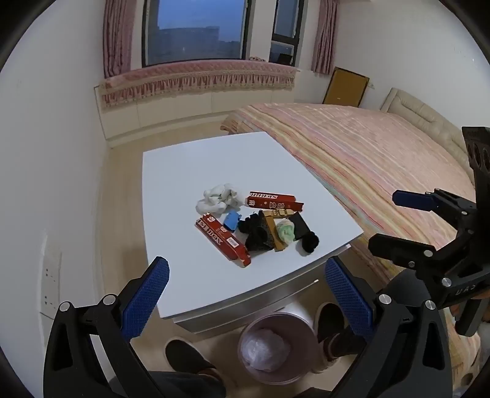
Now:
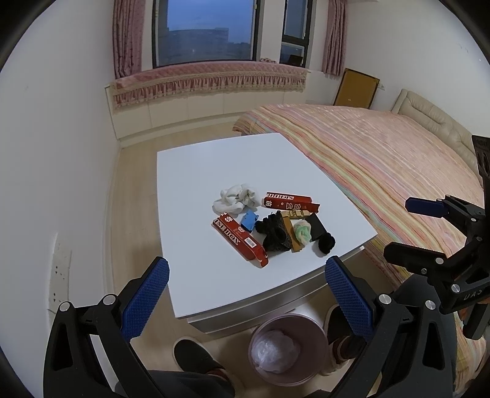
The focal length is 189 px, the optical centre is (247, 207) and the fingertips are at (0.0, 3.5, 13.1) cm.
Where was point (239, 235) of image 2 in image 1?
[222, 235]
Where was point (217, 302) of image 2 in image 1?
[202, 302]
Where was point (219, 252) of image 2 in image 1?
[202, 252]
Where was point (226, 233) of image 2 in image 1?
[209, 233]
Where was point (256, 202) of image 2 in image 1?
[239, 202]
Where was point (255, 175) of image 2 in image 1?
[240, 175]
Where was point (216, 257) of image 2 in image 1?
[199, 257]
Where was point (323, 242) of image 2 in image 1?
[307, 241]
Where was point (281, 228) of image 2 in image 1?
[263, 227]
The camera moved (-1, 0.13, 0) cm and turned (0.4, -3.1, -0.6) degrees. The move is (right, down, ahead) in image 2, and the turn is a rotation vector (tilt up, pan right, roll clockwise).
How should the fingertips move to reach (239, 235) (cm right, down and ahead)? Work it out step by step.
Same point in image 1: (222, 235)
Lens distortion: small
Without the rotation = (222, 235) rotated by (-0.4, 3.1, 0.6) degrees = (232, 236)
Parallax in x = 232 − 239 = -7 px, too small to triangulate
Depth by eye ≈ 25.0 cm
Right of the camera = (x − centre x) × depth / focal length = (239 − 247) × 25.0 / 189 = -1.1 cm
Down from the camera = (y − centre y) × depth / focal length = (235 − 207) × 25.0 / 189 = 3.7 cm
Offset = (right, down, depth) − fingertips = (-1.1, 3.7, 25.0) − (0.0, 3.5, 13.1) = (-1.1, 0.2, 11.9) cm
Between the fingers? no
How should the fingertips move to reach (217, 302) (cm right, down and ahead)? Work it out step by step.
Same point in image 1: (202, 302)
Lens distortion: too large to triangulate
Depth by eye ≈ 19.9 cm
Right of the camera ≈ -3.4 cm
Down from the camera ≈ 11.1 cm
Offset = (right, down, depth) − fingertips = (-3.4, 11.1, 19.9) − (0.0, 3.5, 13.1) = (-3.4, 7.6, 6.8) cm
Between the fingers? no
